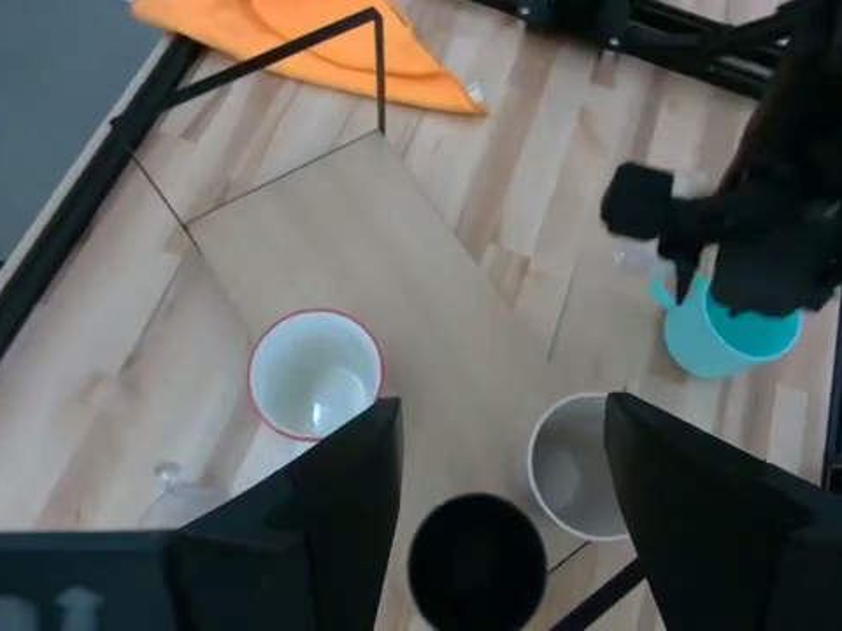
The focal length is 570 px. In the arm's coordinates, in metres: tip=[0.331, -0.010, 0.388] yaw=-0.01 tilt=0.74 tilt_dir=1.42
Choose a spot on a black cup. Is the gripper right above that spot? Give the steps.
Black cup: at (476, 553)
Where the gripper would land: (401, 521)
Error right in the image: about 0.037 m
Error up in the image: about -0.025 m
Image right, in the arm's axes = (cos(yaw), sin(yaw)) = (cos(-0.01), sin(-0.01)) = (1.000, -0.010)
Image up, in the arm's axes = (-sin(yaw), cos(yaw)) = (0.010, 1.000)
Move = error right * image right + error up * image up = 0.037 * (1.000, -0.010) + (-0.025) * (0.010, 1.000) = (0.037, -0.025) m
Goal = tip + move = (0.331, -0.010) + (0.037, -0.025) = (0.368, -0.035) m
Distance to move = sqrt(0.037^2 + (-0.025)^2) = 0.045 m
Lined up (within 0.02 m)? 0.045 >= 0.02, so no
